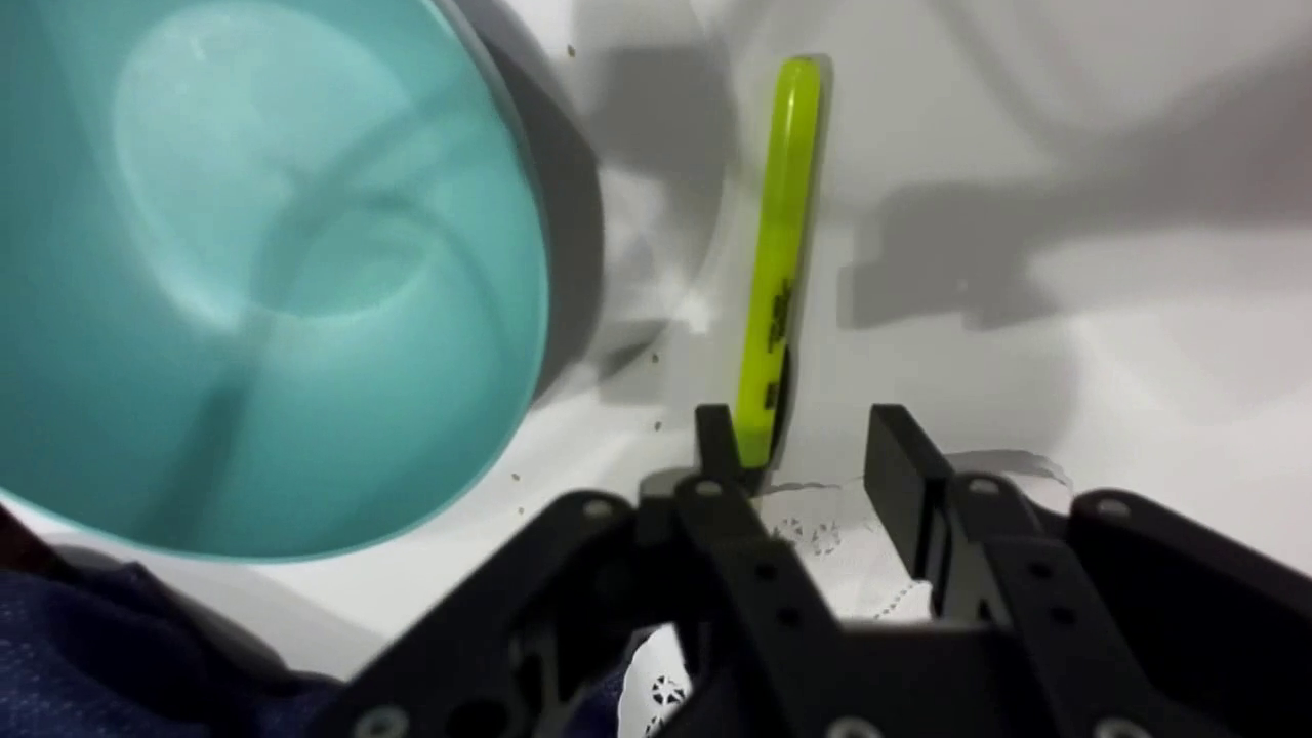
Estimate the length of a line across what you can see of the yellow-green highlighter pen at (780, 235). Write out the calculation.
Actual size ≈ 13.0 cm
Opposite edges: (749, 470), (804, 57)
Size in pixels = √((804 - 749)² + (470 - 57)²) = 417 px
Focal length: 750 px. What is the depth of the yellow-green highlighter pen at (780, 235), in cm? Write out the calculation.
Depth = focal length × actual size / size in pixels = 750 × 13.0 / 417 = 23.4 cm
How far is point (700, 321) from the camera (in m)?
0.242
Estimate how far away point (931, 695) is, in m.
0.084
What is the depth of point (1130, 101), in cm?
20.8
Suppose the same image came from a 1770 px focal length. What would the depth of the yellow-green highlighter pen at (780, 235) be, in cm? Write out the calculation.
Depth = focal length × actual size / size in pixels = 1770 × 13.0 / 417 = 55.2 cm
